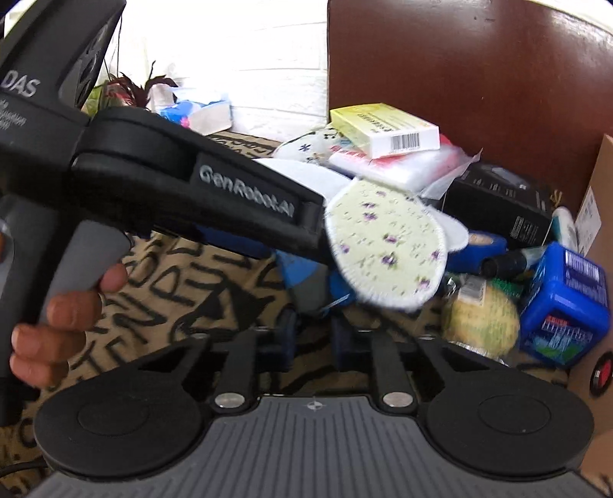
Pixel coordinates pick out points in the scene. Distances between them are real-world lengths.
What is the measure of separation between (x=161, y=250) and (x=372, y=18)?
33.4 cm

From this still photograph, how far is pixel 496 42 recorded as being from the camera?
0.18 meters

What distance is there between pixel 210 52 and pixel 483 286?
0.58m

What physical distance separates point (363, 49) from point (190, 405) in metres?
0.36

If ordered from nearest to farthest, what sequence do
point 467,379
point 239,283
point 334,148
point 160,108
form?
point 467,379 < point 239,283 < point 334,148 < point 160,108

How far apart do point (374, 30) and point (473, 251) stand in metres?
0.27

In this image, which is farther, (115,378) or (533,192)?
(533,192)

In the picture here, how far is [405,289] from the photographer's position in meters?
0.12

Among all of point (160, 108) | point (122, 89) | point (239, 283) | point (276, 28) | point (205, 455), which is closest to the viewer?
point (205, 455)

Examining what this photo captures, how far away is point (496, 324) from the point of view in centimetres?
13.3

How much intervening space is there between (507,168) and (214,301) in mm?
309

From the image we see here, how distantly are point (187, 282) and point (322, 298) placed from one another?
10.6 cm

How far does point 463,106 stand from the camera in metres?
0.25

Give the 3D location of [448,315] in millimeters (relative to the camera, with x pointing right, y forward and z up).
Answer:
(74, 143, -37)

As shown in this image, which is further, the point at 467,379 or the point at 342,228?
the point at 342,228

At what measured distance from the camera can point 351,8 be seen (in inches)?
9.92

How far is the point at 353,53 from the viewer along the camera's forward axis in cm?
28.8

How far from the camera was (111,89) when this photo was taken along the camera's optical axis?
1.643 ft

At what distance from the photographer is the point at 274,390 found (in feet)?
0.43

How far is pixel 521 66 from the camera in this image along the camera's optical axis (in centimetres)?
18.1

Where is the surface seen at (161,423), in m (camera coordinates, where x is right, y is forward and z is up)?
(-0.032, 0.045, -0.036)

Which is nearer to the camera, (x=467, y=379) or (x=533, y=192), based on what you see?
(x=467, y=379)

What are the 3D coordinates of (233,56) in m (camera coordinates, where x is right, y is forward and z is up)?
(-0.143, 0.408, 0.339)
